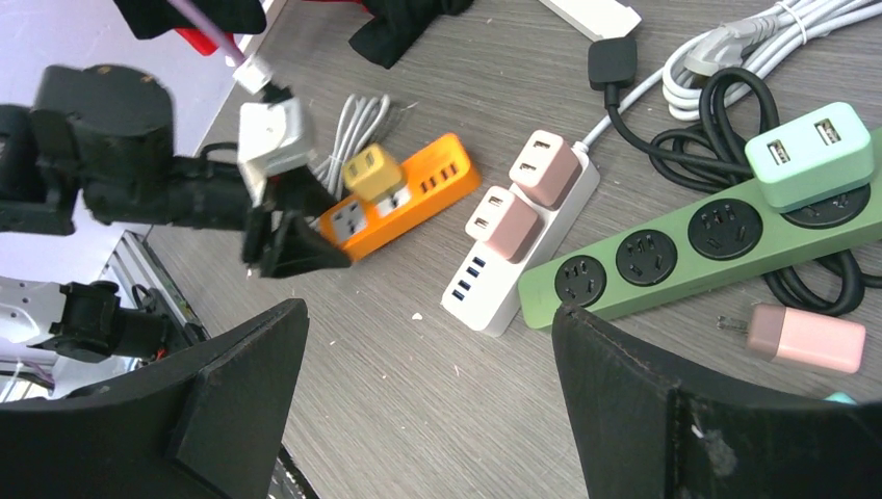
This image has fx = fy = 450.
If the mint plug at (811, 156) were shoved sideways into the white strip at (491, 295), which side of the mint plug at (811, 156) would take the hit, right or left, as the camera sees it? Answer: Left.
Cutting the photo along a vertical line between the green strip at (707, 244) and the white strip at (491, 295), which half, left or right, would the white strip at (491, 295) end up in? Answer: Left.
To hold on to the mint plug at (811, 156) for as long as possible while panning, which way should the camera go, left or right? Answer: Right.
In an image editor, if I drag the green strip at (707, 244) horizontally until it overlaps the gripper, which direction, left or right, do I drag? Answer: Left.
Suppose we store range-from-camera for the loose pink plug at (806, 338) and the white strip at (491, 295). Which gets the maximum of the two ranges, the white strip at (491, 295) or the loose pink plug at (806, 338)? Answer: The white strip.
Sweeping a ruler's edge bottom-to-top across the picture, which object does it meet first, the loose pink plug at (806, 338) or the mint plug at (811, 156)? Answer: The loose pink plug.
